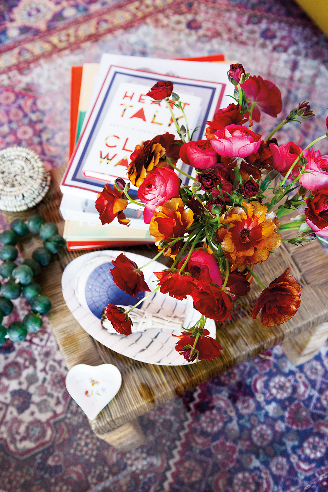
Input: Depth of the stack of book at <126, 127> minus depth of the orange ranunculus flower at <249, 234> (inches)?
Output: 11.4
Input: Tell me whether the white heart-shaped dish at <93, 386> is closer to the camera than the point at <20, 230>. (yes/no)
Output: yes
Input: Give me the range from the camera to the white ceramic plate at <110, 292>. Measure in inches.
Output: 29.6
Input: Let me know the depth of the point at <130, 365>. Measure in inches.
Output: 28.8
Input: Let me know the depth of the point at <31, 206>. Measure in inches.
Output: 34.4
Input: Tell me how far into the scene the point at <198, 421> sits, measured from the camera. Measure in inches.
Output: 40.9
Input: What is the distance between the stack of book at <126, 127> and the white heart-shaped dish at <93, 386>, measured point to point (inches)?
Output: 16.4
